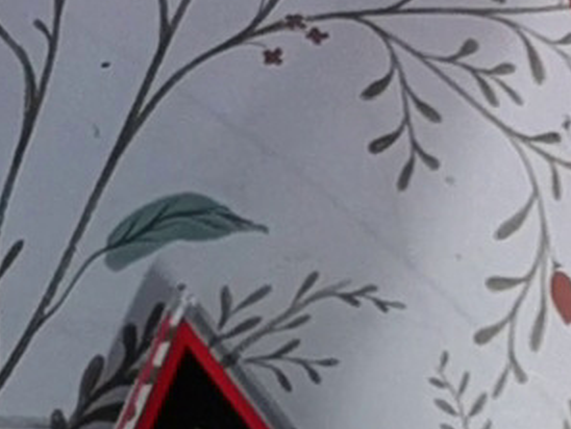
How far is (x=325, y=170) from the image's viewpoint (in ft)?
0.395

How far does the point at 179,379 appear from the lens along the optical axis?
100 millimetres

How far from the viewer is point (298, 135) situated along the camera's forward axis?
12.1 centimetres

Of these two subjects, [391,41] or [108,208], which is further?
[391,41]

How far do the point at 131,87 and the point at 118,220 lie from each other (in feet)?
0.085

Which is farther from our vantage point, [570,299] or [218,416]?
[570,299]

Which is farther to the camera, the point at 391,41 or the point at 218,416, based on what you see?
the point at 391,41

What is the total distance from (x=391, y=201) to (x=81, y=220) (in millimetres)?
56

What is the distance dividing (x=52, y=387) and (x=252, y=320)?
3.5 cm

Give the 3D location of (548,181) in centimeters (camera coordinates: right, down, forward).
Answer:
(5.5, -0.7, 13.0)

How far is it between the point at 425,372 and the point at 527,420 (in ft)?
0.077

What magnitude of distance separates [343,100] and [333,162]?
0.043 feet

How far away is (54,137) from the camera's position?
11.2 centimetres

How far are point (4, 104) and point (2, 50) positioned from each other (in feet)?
0.039

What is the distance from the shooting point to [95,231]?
0.108m

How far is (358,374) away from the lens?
111mm

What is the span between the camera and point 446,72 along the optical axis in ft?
0.436

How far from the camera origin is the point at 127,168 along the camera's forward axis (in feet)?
0.370

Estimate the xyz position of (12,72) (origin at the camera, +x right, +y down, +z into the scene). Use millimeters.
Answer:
(-50, -28, 114)

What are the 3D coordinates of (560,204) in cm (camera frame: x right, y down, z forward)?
(5.7, -0.3, 13.0)

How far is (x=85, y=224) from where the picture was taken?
10.8 centimetres
